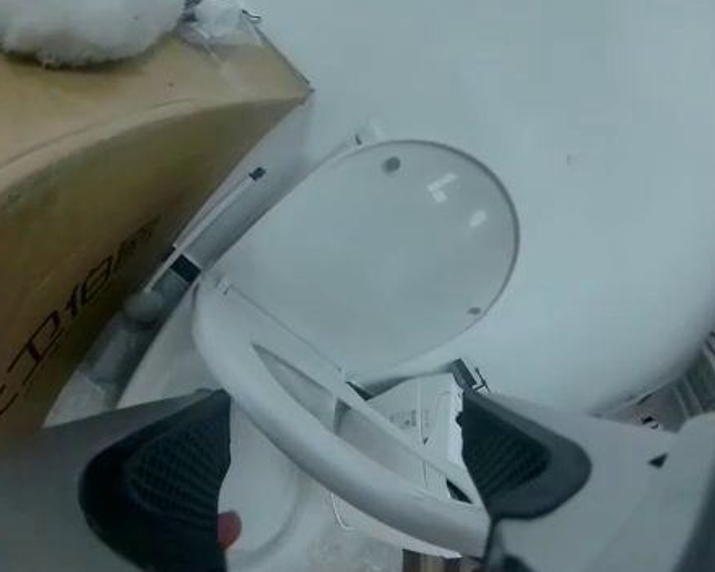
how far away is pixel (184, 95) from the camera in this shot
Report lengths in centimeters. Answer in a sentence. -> In this image, the depth of pixel (184, 95) is roughly 11 cm.
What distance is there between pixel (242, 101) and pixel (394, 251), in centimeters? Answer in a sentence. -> The segment joining pixel (242, 101) and pixel (394, 251) has a length of 23 cm.
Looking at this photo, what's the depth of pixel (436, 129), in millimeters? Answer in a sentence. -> In this image, the depth of pixel (436, 129) is roughly 398 mm.
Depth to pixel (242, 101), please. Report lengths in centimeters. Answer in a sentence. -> From the lens, pixel (242, 101) is about 18 cm away.
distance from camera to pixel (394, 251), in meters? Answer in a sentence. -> Relative to the camera, pixel (394, 251) sits at a depth of 0.31 m.
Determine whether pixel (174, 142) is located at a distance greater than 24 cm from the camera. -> Nope
